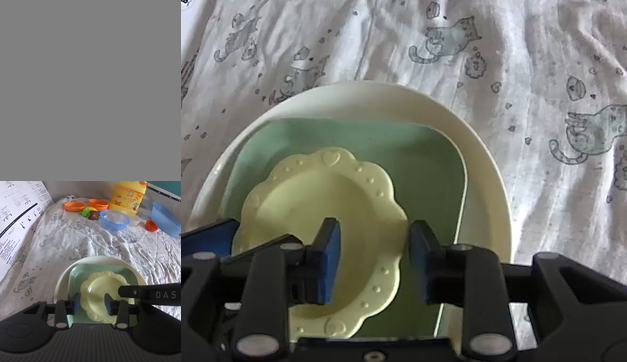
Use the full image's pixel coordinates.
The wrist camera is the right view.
**I want to know how far the spot at pixel [515, 179] is from the camera. Use cm. No need to be exact.**
Looks like 19 cm.

**Of the cream round plate at pixel [486, 177] and the spot at pixel [212, 202], which one is farther from the camera?**
I think the spot at pixel [212, 202].

**Find the distance between the cream round plate at pixel [486, 177] and the green square plate at pixel [411, 166]. Use cm. No need to be exact.**
Roughly 4 cm in a straight line.

**Taking the spot at pixel [580, 298] as the reference, how far behind it is the spot at pixel [369, 111] in depth? Use cm. No need to be exact.**
Around 14 cm deeper.

**Given the spot at pixel [362, 282] and the spot at pixel [604, 160], return the one farther from the camera.**
The farther one is the spot at pixel [604, 160].

